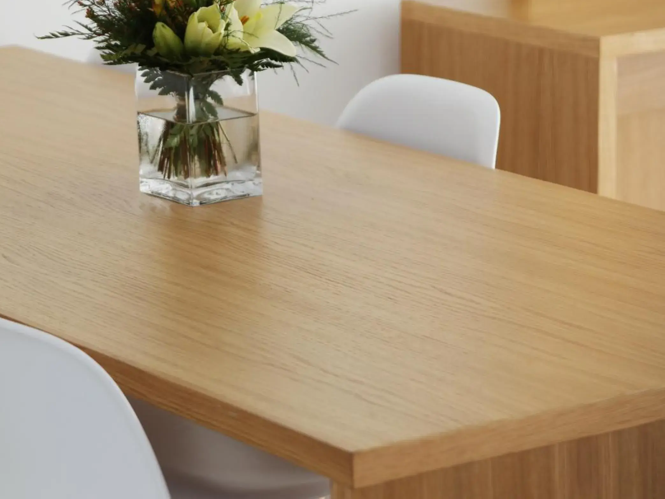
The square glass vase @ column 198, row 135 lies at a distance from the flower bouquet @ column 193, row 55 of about 11 cm.
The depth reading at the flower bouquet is 269 cm.
